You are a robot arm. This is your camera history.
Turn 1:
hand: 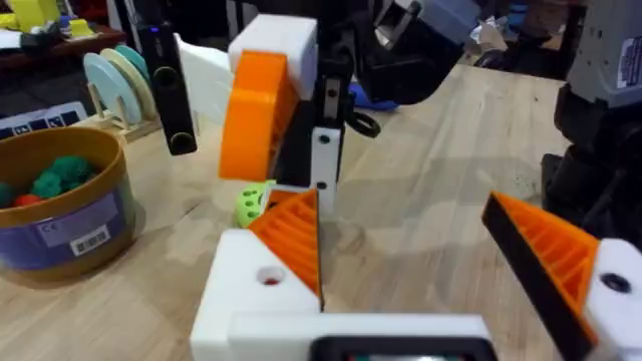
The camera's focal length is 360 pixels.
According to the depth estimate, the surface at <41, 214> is 11.4 in from the camera.
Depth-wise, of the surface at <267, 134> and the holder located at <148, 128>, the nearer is the surface at <267, 134>.
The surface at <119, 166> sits 13.4 in from the camera.
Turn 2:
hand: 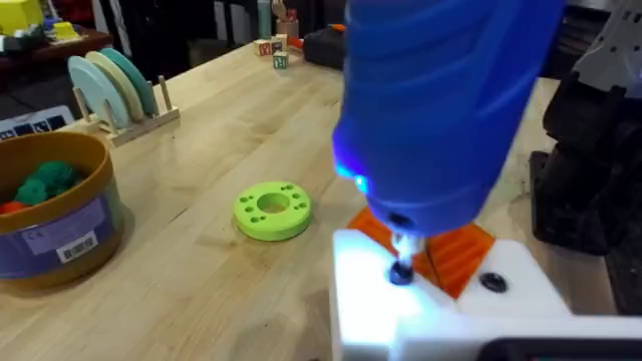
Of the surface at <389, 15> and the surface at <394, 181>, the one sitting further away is the surface at <394, 181>.
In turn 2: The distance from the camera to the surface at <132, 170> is 19.6 in.
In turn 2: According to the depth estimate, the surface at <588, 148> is 14.5 in from the camera.
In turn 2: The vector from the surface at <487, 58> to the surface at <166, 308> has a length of 12.9 in.
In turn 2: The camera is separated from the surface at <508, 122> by 3.9 in.
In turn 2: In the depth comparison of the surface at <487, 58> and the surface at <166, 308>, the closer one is the surface at <487, 58>.
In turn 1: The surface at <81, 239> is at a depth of 12.8 in.
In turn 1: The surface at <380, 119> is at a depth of 25.0 in.
